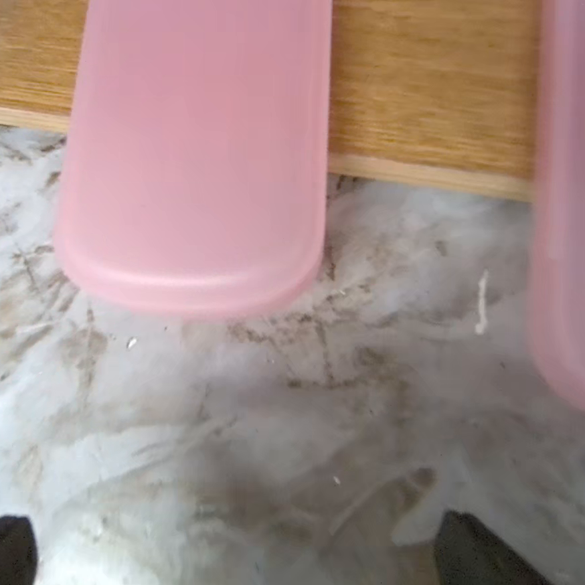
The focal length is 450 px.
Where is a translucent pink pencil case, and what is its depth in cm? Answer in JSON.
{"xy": [196, 154], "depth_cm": 12.0}
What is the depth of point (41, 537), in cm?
14.4
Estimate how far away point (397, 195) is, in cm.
14.7
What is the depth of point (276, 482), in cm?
13.4
